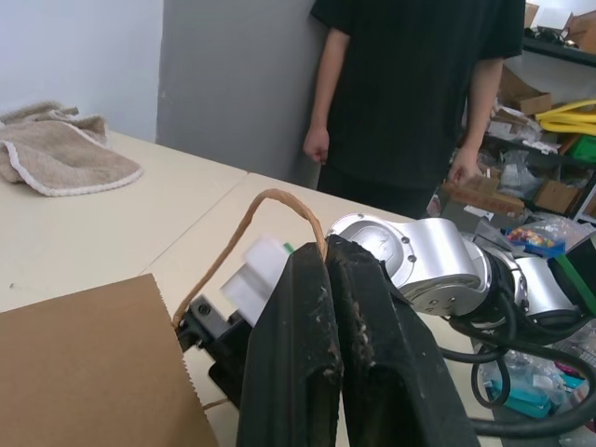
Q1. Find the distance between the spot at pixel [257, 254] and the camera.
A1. approx. 13.9 cm

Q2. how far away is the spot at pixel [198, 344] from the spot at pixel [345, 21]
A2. approx. 92.4 cm

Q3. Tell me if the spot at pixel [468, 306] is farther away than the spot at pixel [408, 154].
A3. no

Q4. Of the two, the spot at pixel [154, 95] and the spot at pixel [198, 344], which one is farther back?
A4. the spot at pixel [154, 95]

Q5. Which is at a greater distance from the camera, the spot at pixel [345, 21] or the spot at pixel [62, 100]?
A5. the spot at pixel [345, 21]

